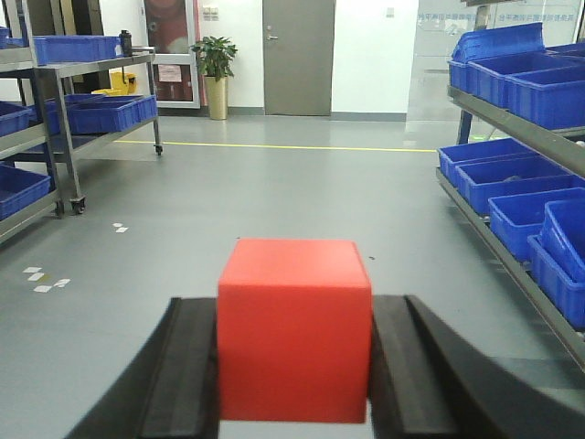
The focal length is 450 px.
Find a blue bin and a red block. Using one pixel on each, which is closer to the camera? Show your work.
Blue bin: at (510, 229), depth ≈ 177.1 cm
Red block: at (295, 297), depth ≈ 9.3 cm
Depths: 9.3 < 177.1
Closer: red block
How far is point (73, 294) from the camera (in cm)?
192.2
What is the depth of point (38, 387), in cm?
143.4
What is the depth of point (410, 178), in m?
3.355
